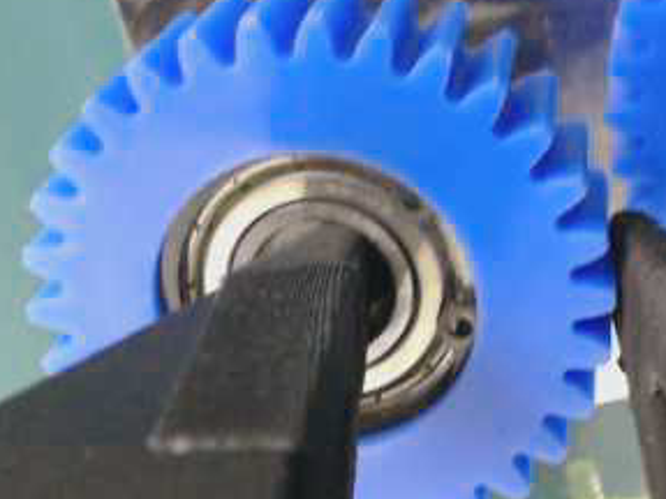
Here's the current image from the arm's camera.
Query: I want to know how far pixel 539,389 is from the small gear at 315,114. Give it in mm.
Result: 39
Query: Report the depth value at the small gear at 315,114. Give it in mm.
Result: 161
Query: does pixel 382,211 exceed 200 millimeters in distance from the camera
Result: no
